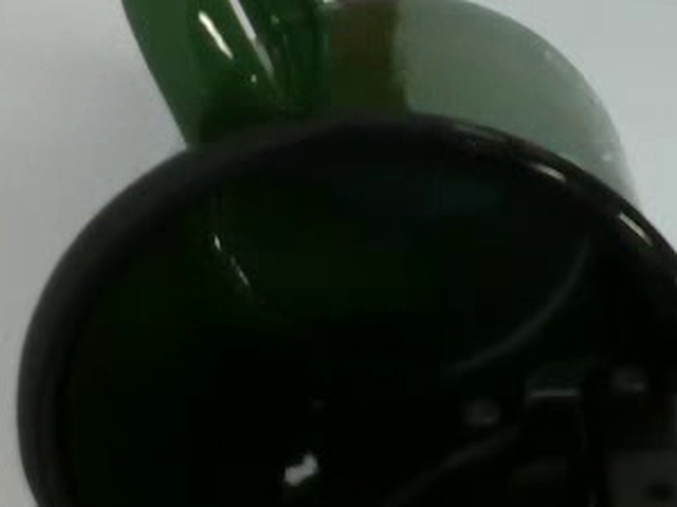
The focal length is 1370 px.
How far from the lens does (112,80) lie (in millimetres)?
406

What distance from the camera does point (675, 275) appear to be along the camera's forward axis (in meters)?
0.161

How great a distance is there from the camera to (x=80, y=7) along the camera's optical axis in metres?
0.408

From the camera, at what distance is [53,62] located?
0.408 m

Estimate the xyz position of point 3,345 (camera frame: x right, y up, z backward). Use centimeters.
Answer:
(-9.6, -2.6, -40.6)

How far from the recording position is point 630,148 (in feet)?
1.271

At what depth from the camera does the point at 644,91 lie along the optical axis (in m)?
0.388

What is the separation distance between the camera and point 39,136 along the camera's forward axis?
407mm

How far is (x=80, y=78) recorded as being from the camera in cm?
40.7

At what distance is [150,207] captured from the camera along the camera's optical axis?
0.158 meters
